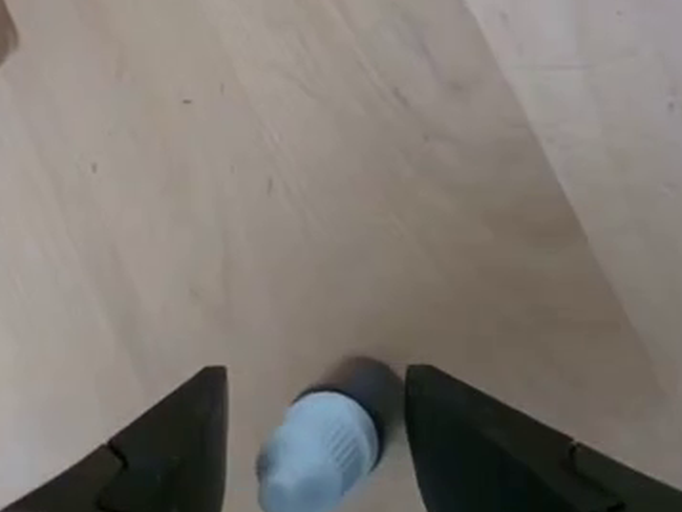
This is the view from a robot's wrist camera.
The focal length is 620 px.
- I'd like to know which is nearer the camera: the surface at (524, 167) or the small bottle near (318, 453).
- The small bottle near (318, 453)
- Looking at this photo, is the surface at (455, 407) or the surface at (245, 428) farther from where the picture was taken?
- The surface at (245, 428)
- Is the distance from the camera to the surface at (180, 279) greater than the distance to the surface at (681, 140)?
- Yes
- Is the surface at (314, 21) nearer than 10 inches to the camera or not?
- Yes
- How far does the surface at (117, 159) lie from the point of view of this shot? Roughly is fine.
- ~6 inches
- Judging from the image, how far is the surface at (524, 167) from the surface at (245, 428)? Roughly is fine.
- ~3 inches
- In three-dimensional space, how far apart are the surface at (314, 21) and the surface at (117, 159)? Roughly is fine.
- ~2 inches
